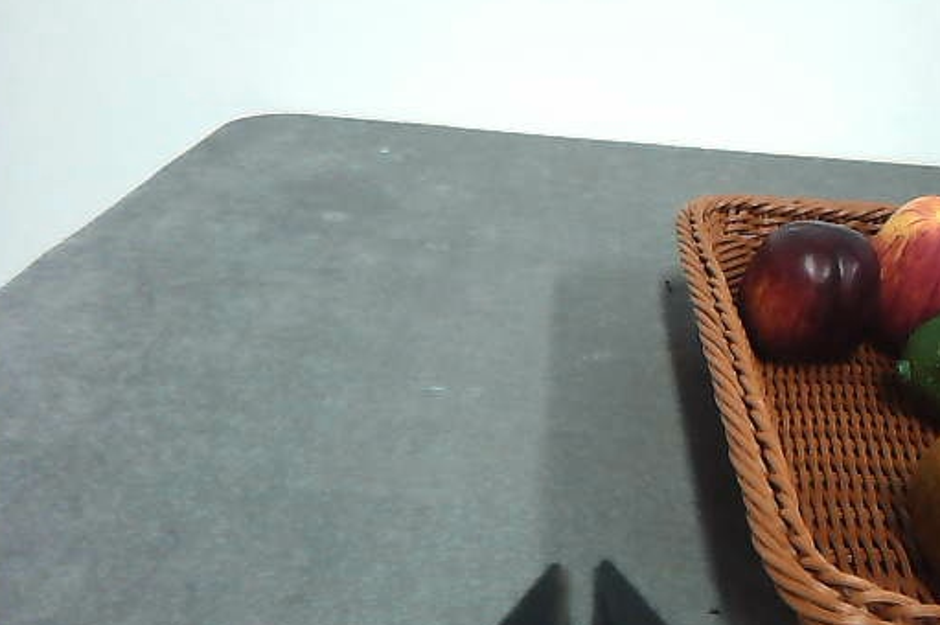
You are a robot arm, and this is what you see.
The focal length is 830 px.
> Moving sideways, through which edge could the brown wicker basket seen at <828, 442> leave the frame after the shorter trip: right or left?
right
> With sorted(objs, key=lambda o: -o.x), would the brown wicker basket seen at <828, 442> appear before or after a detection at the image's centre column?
before
